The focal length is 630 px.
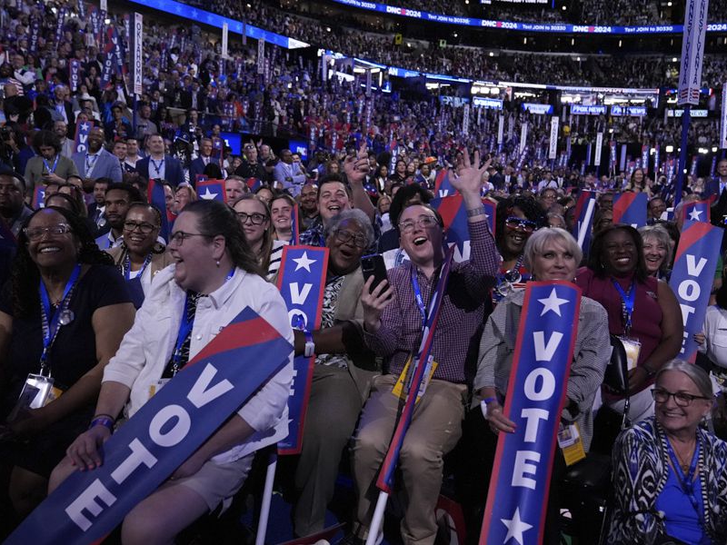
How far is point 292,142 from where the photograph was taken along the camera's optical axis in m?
20.1

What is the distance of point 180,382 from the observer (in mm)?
2185

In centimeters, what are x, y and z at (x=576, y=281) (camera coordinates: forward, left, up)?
(388, -130, -5)

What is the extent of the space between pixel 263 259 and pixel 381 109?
28.2m

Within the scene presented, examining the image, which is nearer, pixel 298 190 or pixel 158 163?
pixel 158 163

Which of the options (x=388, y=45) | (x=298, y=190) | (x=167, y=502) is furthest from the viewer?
(x=388, y=45)

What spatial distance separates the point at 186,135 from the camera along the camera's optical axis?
11.7m

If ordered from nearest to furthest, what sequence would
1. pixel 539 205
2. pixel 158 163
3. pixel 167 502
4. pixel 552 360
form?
pixel 167 502, pixel 552 360, pixel 539 205, pixel 158 163

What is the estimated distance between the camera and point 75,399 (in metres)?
2.67

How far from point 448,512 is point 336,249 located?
156 cm

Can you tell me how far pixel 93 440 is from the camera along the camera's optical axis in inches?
88.2

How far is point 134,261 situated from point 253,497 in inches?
68.3

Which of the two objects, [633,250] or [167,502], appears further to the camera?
[633,250]

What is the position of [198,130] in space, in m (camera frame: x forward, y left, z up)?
(13.22, 3.47, 2.99)

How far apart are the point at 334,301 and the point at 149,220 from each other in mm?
1392

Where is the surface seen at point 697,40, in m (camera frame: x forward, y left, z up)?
(10.13, -5.29, 3.68)

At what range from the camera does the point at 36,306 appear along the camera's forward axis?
2.90 meters

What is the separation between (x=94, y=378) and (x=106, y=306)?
32cm

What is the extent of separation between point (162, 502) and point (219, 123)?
15.8 m

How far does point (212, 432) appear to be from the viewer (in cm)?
216

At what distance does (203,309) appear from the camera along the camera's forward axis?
256cm

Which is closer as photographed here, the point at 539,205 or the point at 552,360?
the point at 552,360

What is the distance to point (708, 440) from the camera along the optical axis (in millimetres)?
2570
